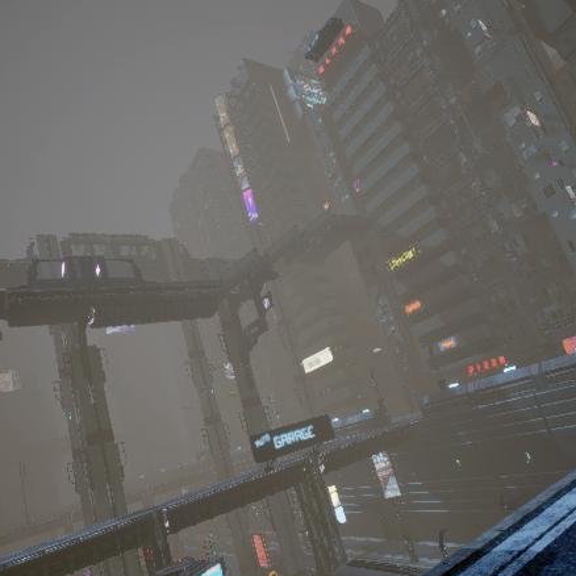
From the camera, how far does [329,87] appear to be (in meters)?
65.1

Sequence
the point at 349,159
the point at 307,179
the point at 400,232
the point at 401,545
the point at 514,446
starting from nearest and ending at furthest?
the point at 514,446 < the point at 401,545 < the point at 400,232 < the point at 349,159 < the point at 307,179

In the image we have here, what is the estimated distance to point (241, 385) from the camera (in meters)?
44.9

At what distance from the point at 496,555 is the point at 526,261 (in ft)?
157

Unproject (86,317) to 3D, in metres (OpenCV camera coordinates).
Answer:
(-17.41, 2.70, 35.99)

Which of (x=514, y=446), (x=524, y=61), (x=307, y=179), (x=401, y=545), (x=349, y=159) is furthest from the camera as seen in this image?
(x=307, y=179)

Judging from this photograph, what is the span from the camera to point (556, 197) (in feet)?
141

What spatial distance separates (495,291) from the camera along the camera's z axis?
47961 millimetres

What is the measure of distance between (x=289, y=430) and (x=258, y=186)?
187 ft

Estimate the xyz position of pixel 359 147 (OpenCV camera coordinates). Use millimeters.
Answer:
(9783, -18755, 60354)

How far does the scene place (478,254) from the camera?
49.7m

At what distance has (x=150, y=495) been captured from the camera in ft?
247

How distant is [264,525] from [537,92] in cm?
6922

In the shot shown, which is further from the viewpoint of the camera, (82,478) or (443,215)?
(443,215)

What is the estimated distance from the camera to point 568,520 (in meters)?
5.87

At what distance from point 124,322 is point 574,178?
44475 mm

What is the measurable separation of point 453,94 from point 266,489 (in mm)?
48100

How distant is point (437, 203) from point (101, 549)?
4868cm

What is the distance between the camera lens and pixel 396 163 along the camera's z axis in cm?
5511

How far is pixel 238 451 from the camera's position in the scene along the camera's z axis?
242 ft

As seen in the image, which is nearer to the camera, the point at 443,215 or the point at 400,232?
the point at 443,215

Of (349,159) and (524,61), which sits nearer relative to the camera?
(524,61)

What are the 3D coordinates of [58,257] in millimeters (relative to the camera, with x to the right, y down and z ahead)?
(-27945, -3503, 51629)
